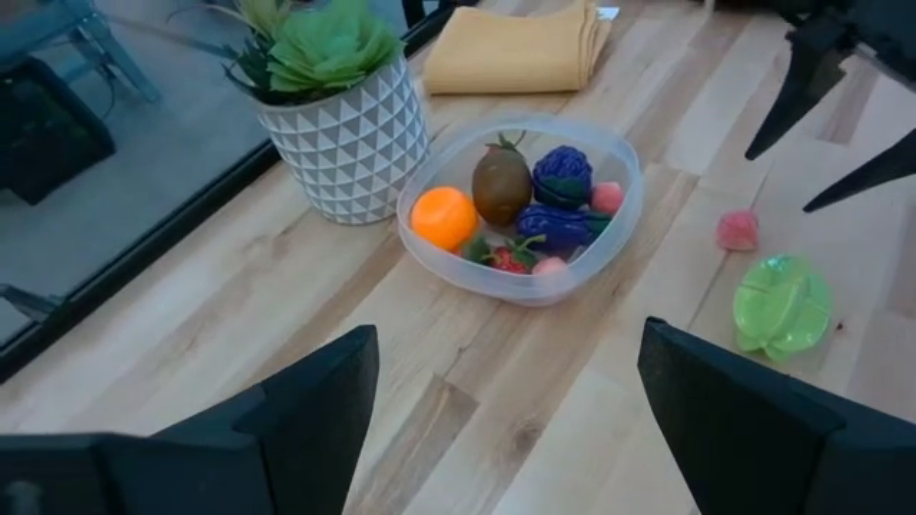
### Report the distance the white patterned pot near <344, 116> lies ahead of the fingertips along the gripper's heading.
Around 0.266m

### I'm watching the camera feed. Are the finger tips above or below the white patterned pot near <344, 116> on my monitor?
Below

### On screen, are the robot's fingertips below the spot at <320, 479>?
No

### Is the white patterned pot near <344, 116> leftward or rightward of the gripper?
Left

